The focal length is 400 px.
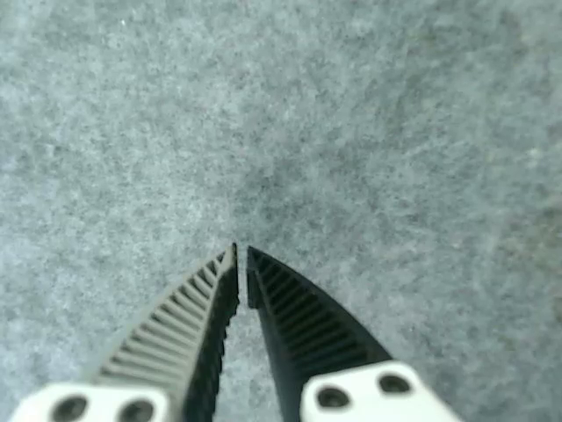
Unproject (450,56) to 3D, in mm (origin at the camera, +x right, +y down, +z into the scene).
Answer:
(49, -45, 116)

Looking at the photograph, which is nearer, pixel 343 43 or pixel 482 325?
pixel 343 43

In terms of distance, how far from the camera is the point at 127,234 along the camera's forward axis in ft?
0.43

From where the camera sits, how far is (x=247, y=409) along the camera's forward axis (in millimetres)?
147

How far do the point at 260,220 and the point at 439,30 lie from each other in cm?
7.7

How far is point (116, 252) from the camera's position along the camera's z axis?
0.13 metres

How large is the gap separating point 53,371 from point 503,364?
0.16 m

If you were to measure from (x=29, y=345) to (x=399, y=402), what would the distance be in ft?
0.43

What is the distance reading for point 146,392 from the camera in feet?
0.23

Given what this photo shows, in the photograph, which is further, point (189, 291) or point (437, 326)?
point (437, 326)

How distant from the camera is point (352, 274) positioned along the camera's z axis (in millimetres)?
133

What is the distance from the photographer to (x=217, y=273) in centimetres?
10.8

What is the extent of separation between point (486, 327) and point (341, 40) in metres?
0.11

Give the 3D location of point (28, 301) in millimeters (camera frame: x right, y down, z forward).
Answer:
(-86, 30, 136)

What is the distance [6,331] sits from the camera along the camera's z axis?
0.14m

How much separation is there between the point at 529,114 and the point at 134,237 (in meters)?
0.13

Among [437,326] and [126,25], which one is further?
[437,326]

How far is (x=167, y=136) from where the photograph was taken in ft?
0.40

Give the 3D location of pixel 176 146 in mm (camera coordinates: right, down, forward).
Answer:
(-32, -20, 122)

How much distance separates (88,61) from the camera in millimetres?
116

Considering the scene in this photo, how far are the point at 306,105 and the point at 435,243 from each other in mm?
61
